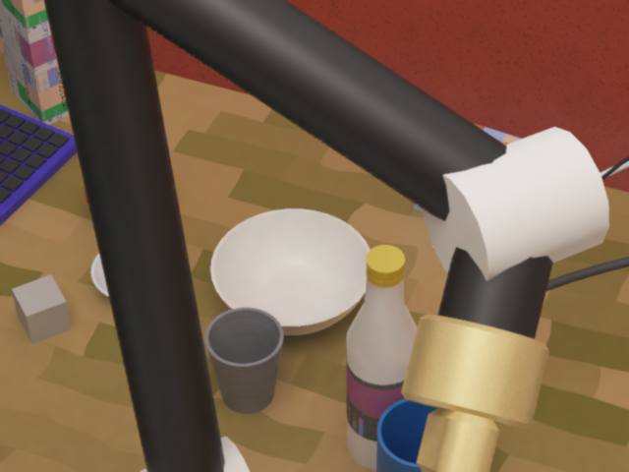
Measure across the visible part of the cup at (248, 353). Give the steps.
True size ≈ 9.1 cm
Edge pixels: (235, 309), (265, 407)
Size in the image = sqrt((265 - 235)^2 + (407 - 309)^2) = 102 px
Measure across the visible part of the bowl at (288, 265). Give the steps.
True size ≈ 14.2 cm
Edge pixels: (225, 235), (359, 300)
Size in the image = sqrt((359 - 225)^2 + (300 - 235)^2) = 149 px
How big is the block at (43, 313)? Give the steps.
True size ≈ 5.5 cm
Edge pixels: (31, 281), (52, 336)
Size in the image = sqrt((52 - 31)^2 + (336 - 281)^2) = 59 px
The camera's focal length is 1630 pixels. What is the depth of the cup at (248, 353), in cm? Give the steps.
Depth = focal length * true size / size in the image = 1630 * 9.1 / 102 = 145.4 cm
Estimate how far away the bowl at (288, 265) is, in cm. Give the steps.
Depth = focal length * true size / size in the image = 1630 * 14.2 / 149 = 155.3 cm
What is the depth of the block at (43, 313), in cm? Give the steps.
Depth = focal length * true size / size in the image = 1630 * 5.5 / 59 = 151.9 cm
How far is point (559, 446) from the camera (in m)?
1.421
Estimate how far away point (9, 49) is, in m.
1.711
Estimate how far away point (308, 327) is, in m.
1.465
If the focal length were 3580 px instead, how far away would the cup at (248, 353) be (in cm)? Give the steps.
Depth = focal length * true size / size in the image = 3580 * 9.1 / 102 = 319.4 cm
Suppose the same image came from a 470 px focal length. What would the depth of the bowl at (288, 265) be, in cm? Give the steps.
Depth = focal length * true size / size in the image = 470 * 14.2 / 149 = 44.8 cm
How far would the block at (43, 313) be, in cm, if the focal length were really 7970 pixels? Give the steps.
Depth = focal length * true size / size in the image = 7970 * 5.5 / 59 = 743.0 cm
